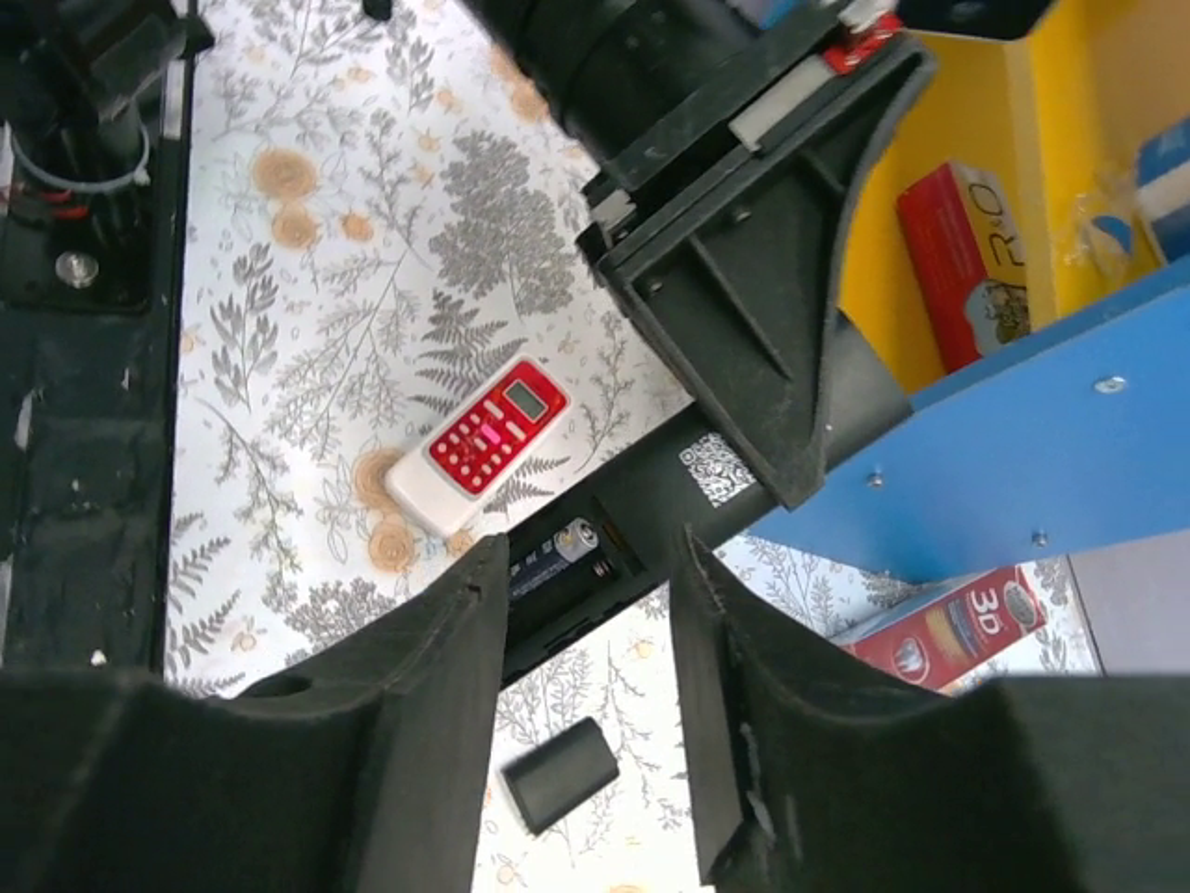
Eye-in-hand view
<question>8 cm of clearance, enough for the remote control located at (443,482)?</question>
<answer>yes</answer>
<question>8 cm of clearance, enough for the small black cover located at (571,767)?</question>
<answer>yes</answer>
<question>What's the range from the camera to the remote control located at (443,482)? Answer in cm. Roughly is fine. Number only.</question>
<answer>43</answer>
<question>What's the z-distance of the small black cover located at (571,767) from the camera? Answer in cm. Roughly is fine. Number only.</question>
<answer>42</answer>
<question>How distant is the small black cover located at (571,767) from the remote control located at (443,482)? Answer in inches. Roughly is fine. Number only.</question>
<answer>7</answer>
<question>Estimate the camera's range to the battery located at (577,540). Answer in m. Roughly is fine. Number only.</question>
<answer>0.21</answer>
